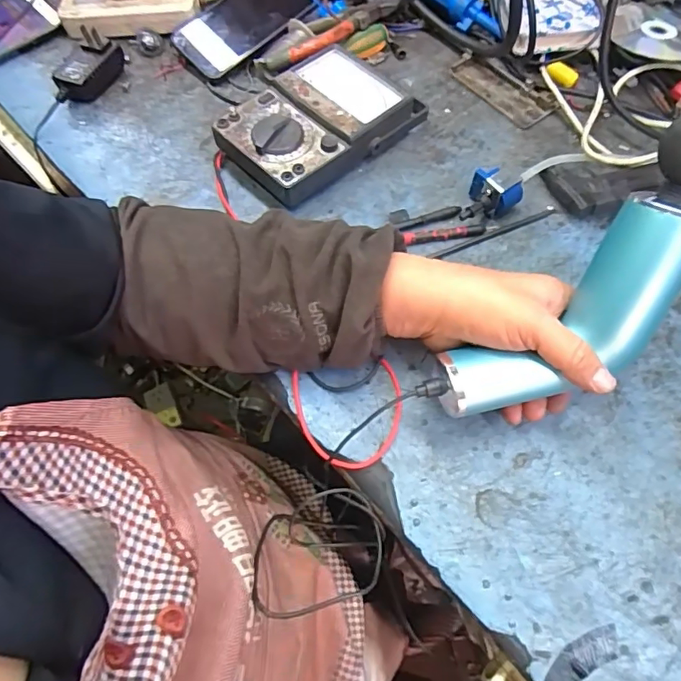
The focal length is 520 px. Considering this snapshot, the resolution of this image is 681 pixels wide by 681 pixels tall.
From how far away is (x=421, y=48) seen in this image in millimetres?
597

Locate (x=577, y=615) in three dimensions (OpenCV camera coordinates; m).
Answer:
(0.152, 0.172, 0.340)

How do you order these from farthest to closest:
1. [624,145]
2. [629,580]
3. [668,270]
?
[624,145] → [629,580] → [668,270]

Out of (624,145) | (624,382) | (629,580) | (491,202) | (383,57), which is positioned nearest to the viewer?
(629,580)

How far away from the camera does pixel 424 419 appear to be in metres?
0.397

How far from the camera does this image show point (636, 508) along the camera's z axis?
0.364 m

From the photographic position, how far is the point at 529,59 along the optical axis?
20.76 inches

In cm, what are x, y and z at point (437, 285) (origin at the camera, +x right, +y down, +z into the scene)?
(6.6, -3.8, 34.5)

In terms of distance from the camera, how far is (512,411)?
37.1cm

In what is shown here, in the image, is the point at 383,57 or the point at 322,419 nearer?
the point at 322,419

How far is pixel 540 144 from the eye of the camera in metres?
0.517

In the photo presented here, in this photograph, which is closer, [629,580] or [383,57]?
[629,580]

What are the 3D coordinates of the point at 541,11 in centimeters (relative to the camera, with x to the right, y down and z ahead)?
(22.1, -36.2, 52.2)

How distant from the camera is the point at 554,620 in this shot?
0.339 metres

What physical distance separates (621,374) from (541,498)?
122 millimetres

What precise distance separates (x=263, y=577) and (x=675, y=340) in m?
0.366

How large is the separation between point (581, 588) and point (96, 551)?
0.288 meters

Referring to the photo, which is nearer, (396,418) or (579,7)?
(396,418)

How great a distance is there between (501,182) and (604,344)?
180 millimetres

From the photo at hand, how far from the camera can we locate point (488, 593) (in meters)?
0.348

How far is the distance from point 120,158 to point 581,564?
1.730 ft

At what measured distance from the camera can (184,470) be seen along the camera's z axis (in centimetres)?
38.5

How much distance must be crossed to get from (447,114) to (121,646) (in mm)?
520
